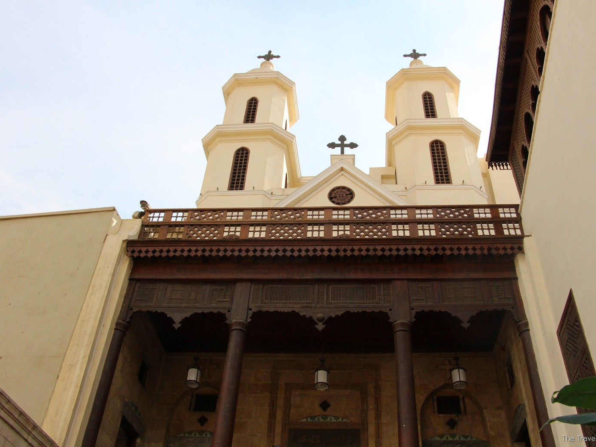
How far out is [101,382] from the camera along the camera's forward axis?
10.1 m

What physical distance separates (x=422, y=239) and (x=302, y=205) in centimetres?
661

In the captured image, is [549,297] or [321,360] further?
[321,360]

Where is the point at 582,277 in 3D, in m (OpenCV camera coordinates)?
(3.71, 0.70, 8.14)

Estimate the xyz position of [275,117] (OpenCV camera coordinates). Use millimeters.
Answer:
(-744, -3519, 20819)

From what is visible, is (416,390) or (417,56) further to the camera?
(417,56)

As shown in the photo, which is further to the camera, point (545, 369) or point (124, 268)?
point (124, 268)

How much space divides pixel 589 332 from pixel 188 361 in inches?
328

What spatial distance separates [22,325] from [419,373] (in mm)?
7559

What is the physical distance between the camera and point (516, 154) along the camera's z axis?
12.5 m

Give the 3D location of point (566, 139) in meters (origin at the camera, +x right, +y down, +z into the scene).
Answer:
(3.67, -1.15, 8.54)

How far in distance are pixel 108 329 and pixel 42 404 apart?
1.58 m

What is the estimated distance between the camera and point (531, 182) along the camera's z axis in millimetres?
10780

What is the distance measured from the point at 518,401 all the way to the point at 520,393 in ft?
0.76

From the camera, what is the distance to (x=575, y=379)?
28.6 ft

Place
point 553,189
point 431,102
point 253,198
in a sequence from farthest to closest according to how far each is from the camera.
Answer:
point 431,102 > point 253,198 > point 553,189

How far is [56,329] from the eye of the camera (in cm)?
1045

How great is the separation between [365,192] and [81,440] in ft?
34.4

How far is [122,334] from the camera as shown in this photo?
10.7 meters

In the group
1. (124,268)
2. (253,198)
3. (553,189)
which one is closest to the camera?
(553,189)

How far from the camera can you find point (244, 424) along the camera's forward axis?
40.6 feet

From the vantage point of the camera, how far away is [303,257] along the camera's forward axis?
37.2ft

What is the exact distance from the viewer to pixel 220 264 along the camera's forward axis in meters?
11.4
